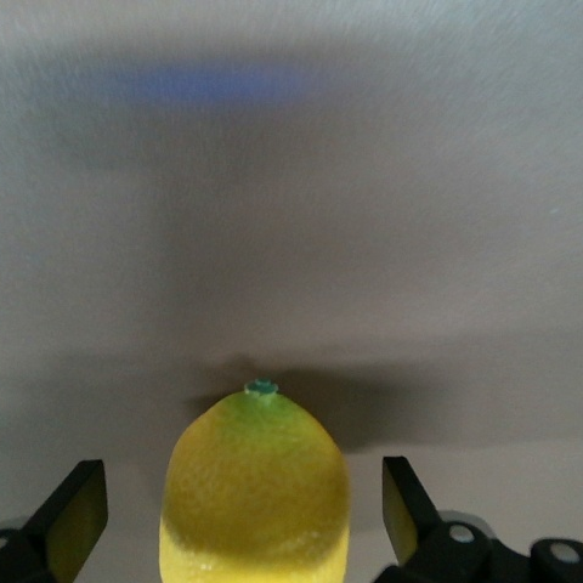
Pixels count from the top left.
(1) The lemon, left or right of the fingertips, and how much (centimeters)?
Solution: Right by 0.5 cm
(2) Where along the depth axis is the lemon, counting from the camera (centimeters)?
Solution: Around 12.6 cm
